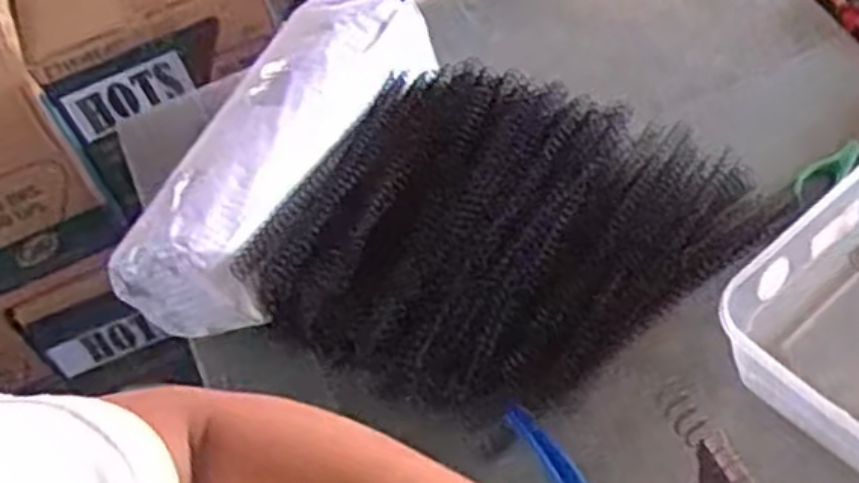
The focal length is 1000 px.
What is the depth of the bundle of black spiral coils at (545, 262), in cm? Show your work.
Endpoints: (627, 110), (375, 390)
Physical span ≈ 22.8 cm
Apparent span = sqrt((627 - 375)^2 + (390 - 110)^2) = 377 px
Distance = focal length * physical span / apparent span = 1000 * 22.8 / 377 = 60.5 cm
